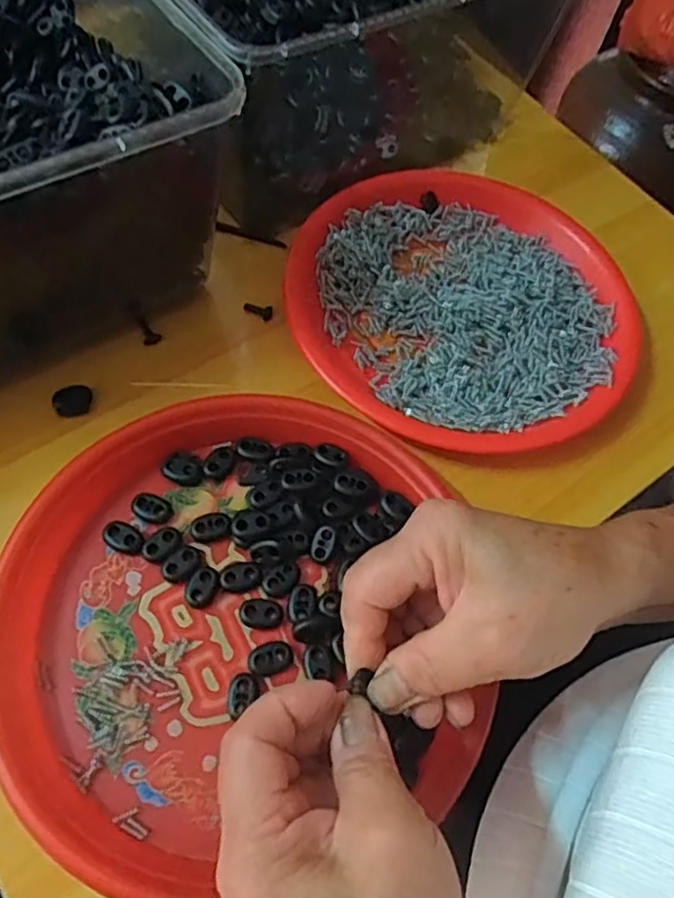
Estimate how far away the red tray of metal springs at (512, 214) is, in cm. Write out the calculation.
Endpoints: (285, 318), (642, 318)
Actual size: about 23.5 cm
Apparent size = 642 - 285 = 357 px
Focal length: about 650 px
Distance = focal length * actual size / apparent size = 650 * 23.5 / 357 = 42.8 cm
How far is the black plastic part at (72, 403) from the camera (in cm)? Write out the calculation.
Endpoints: (51, 401), (93, 401)
Actual size: about 2.5 cm
Apparent size = 93 - 51 = 42 px
Distance = focal length * actual size / apparent size = 650 * 2.5 / 42 = 38.7 cm
